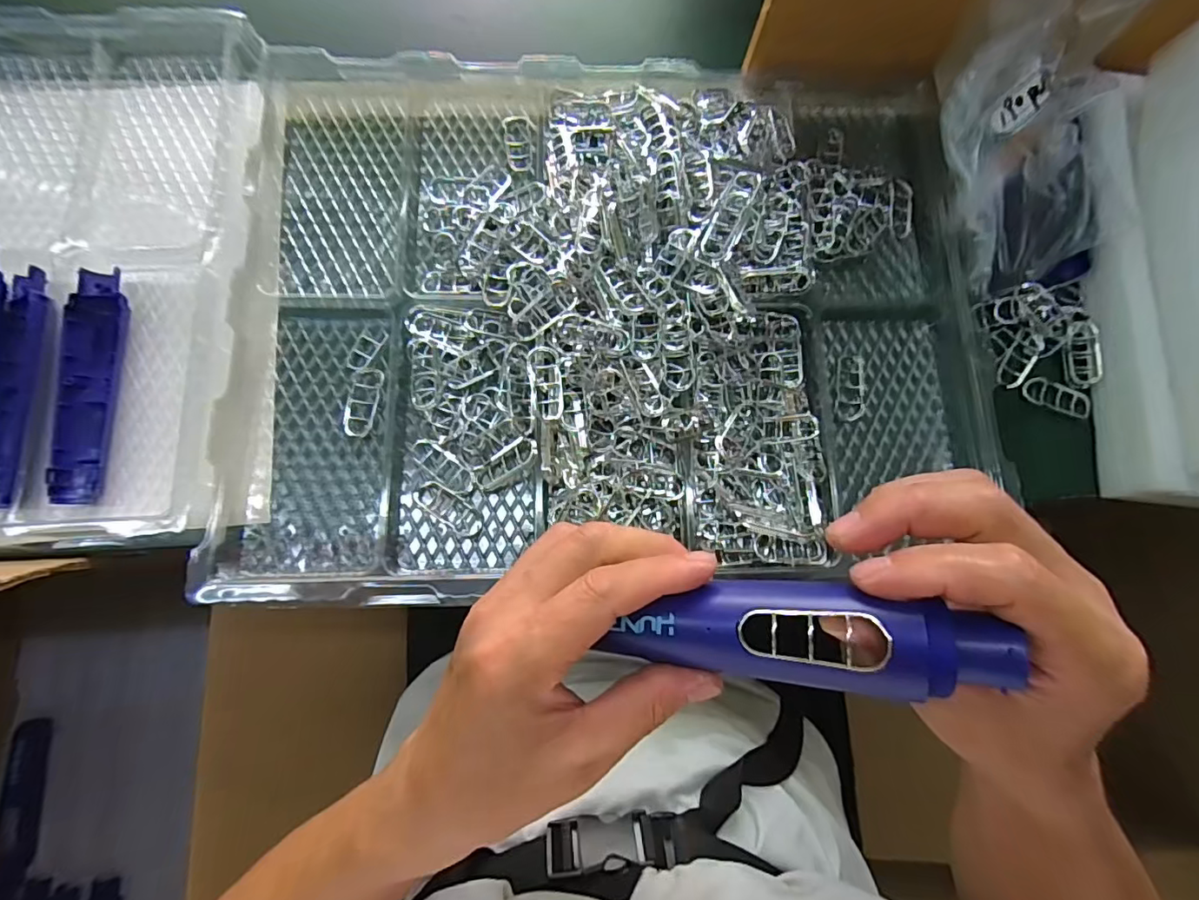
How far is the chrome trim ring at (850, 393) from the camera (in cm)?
40.8
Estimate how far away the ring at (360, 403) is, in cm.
38.7
